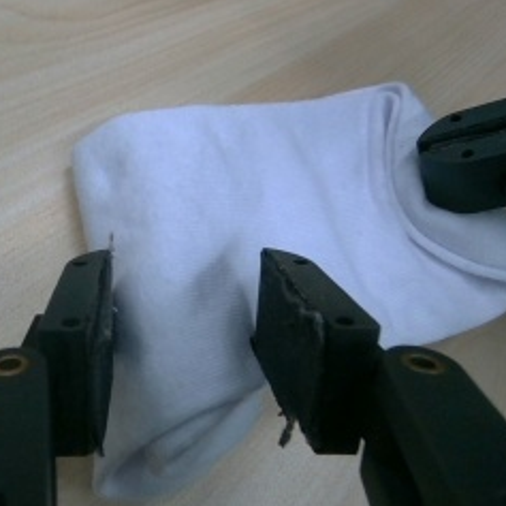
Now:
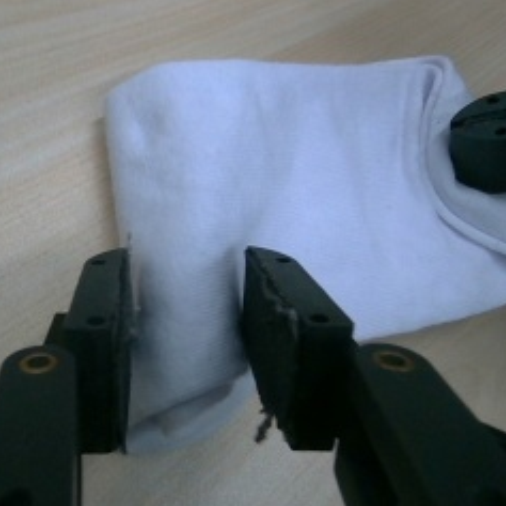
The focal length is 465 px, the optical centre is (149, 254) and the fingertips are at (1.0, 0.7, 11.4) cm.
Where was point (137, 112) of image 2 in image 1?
[101, 160]
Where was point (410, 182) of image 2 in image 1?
[379, 207]
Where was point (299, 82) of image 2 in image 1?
[258, 119]
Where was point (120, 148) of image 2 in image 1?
[88, 195]
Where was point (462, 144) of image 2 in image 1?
[429, 167]
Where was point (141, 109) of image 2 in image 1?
[104, 157]
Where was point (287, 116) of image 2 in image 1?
[249, 150]
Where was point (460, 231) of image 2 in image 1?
[431, 253]
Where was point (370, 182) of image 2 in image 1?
[337, 212]
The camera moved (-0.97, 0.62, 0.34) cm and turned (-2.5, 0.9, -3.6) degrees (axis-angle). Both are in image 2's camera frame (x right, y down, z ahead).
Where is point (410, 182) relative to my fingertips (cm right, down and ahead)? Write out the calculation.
Same point in image 1: (379, 207)
Lens distortion: small
With the camera's turn undone = (379, 207) rotated by (2.5, -0.9, 3.6) degrees = (374, 201)
Parallax in x = 374 - 410 = -36 px
Pixels from centre = 374 - 149 = 225 px
Depth = (focal length * move right - pixels from centre * move ahead) / parallax = (465 * (-0.97) - 225 * 0.34) / (-36) = (-451.05 - 76.5) / (-36) = -527.55 / (-36) = 14.7 cm
Right of the camera = (x - centre x) * depth / focal length = (410 - 149) * 14.7 / 465 = 8.3 cm
Down from the camera = (y - centre y) * depth / focal length = (182 - 254) * 14.7 / 465 = -2.3 cm
Offset = (right, down, depth) - fingertips = (8.3, -2.3, 14.7) - (1.0, 0.7, 11.4) = (7.3, -3.0, 3.3) cm
Between the fingers? no
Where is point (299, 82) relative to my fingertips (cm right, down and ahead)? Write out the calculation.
Same point in image 1: (258, 119)
Lens distortion: small
With the camera's turn undone = (258, 119) rotated by (2.5, -0.9, 3.6) degrees = (261, 104)
Parallax in x = 261 - 299 = -38 px
Pixels from centre = 261 - 149 = 112 px
Depth = (focal length * move right - pixels from centre * move ahead) / parallax = (465 * (-0.97) - 112 * 0.34) / (-38) = (-451.05 - 38.08) / (-38) = -489.13 / (-38) = 12.9 cm
Right of the camera = (x - centre x) * depth / focal length = (299 - 149) * 12.9 / 465 = 4.2 cm
Down from the camera = (y - centre y) * depth / focal length = (82 - 254) * 12.9 / 465 = -4.8 cm
Offset = (right, down, depth) - fingertips = (4.2, -4.8, 12.9) - (1.0, 0.7, 11.4) = (3.2, -5.5, 1.5) cm
Between the fingers? no
